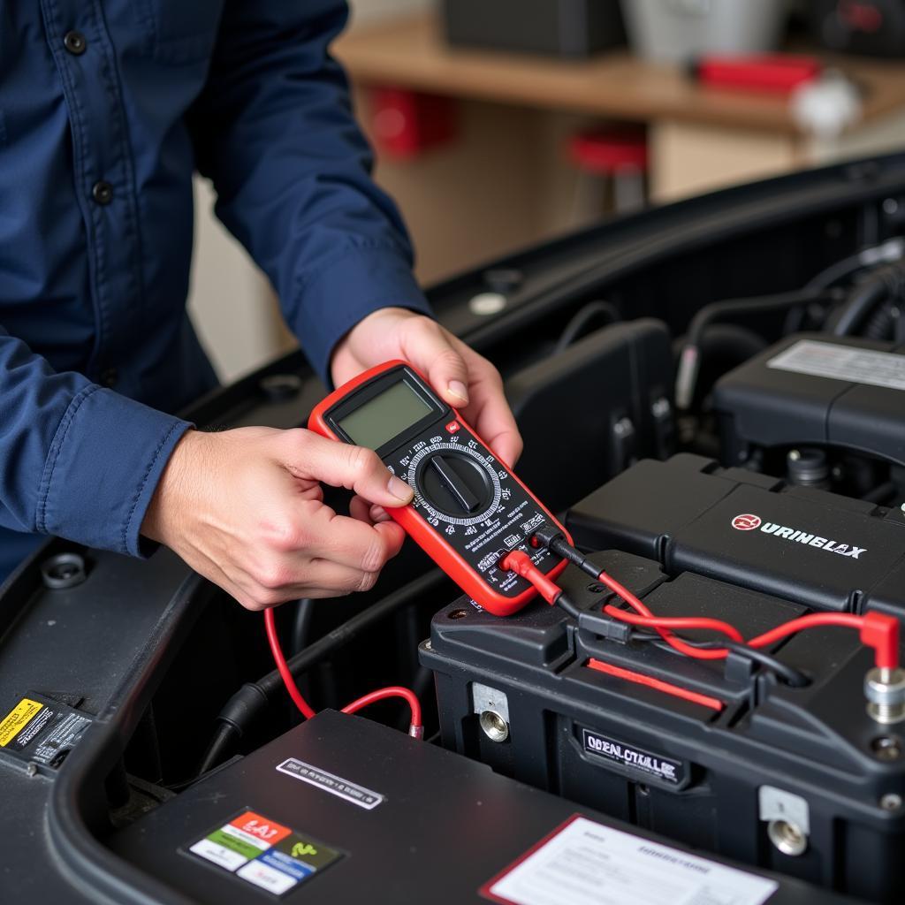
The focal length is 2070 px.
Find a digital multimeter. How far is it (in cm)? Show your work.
Location: (444, 482)
Edges: (354, 377), (534, 593)
Size in the image = sqrt((534 - 354)^2 + (593 - 377)^2) = 281 px
Physical size ≈ 16.7 cm
Distance from the camera = focal length * physical size / size in the image = 2070 * 16.7 / 281 = 123.0 cm
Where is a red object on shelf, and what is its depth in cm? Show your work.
Location: (757, 72)
Edges: (694, 72), (822, 70)
Size in the image = sqrt((822 - 694)^2 + (72 - 70)^2) = 128 px
Physical size ≈ 17.4 cm
Distance from the camera = focal length * physical size / size in the image = 2070 * 17.4 / 128 = 281.4 cm
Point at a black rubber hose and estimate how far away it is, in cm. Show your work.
Location: (301, 665)
Edges: (200, 770), (439, 569)
Size in the image = sqrt((439 - 200)^2 + (770 - 569)^2) = 312 px
Physical size ≈ 18.9 cm
Distance from the camera = focal length * physical size / size in the image = 2070 * 18.9 / 312 = 125.4 cm
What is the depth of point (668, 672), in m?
1.097
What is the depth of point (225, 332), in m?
3.359
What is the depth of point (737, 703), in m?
1.078
